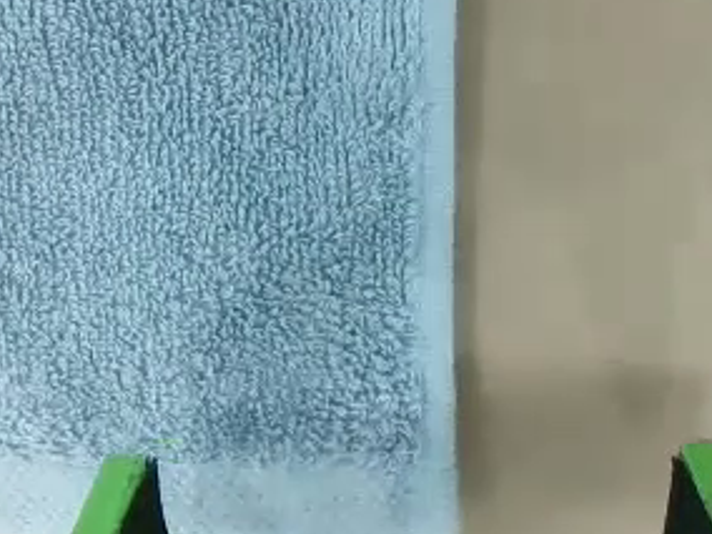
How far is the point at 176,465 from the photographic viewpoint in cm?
16.3

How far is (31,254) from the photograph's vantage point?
0.502 feet

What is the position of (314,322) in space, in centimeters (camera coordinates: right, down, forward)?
(-0.7, 0.9, 15.4)

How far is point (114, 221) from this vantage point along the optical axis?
5.91 inches

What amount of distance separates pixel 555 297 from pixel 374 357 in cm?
3.2

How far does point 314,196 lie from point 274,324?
24 mm

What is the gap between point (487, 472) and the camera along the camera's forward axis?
0.159 m

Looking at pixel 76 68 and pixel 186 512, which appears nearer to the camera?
pixel 76 68

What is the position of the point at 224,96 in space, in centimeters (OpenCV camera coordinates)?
(-2.1, -2.7, 14.3)

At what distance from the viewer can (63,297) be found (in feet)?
0.508

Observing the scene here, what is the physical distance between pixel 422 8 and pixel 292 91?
0.024m

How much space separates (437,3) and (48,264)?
7.9cm

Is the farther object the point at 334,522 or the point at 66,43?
the point at 334,522

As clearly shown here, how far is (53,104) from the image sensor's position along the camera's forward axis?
14.4 centimetres

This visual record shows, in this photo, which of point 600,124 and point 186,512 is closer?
point 600,124

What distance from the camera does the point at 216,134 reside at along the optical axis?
0.145 metres

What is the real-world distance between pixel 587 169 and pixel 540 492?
6.0 centimetres

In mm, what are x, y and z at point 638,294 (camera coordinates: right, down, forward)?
(47, 5, 148)

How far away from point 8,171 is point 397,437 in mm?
82

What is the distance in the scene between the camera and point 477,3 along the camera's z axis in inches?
5.32

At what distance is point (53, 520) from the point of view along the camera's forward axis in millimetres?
170
